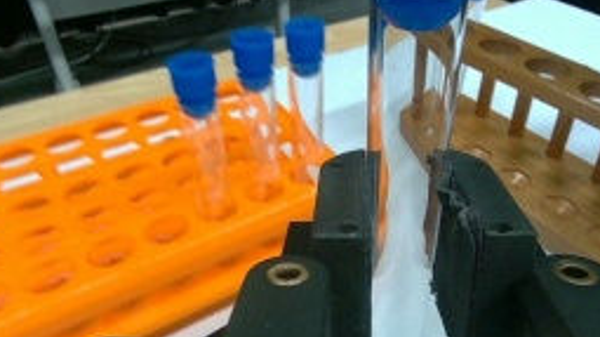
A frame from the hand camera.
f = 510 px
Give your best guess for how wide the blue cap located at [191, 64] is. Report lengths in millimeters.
approx. 14 millimeters
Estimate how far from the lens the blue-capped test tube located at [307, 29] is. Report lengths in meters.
approx. 0.198 meters
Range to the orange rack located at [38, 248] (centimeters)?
approx. 20.3 centimeters
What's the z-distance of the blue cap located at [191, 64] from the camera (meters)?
approx. 0.179 meters
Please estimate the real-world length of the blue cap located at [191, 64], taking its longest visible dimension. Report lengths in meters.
approx. 0.022 meters
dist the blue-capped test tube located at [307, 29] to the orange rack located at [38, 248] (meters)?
approx. 0.138 meters
